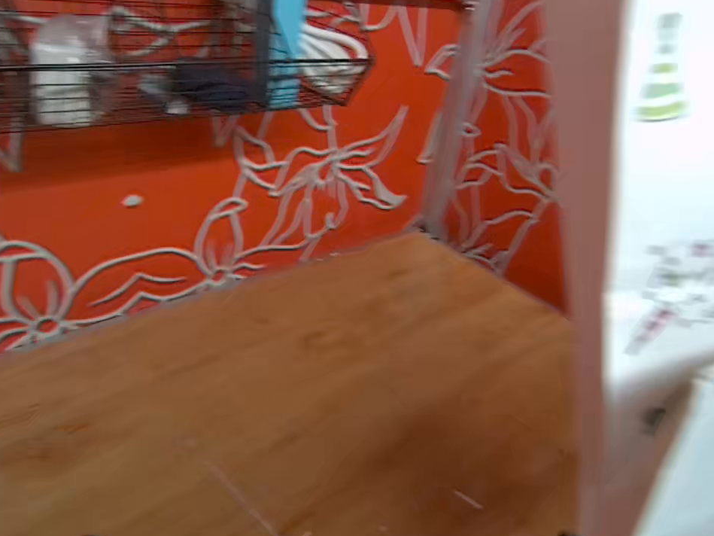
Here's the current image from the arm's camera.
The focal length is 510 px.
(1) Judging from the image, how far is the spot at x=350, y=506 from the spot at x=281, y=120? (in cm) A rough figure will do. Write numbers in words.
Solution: Forty-seven centimetres
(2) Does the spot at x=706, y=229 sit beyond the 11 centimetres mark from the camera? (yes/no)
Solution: Yes
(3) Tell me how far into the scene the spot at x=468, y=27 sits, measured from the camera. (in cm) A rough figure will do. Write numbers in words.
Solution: Eighty-eight centimetres
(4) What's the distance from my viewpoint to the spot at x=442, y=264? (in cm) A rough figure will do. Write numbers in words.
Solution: Eighty-seven centimetres
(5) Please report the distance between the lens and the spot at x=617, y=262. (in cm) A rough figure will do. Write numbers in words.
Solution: Eighteen centimetres
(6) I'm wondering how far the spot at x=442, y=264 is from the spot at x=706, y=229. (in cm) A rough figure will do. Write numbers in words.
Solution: Sixty-nine centimetres
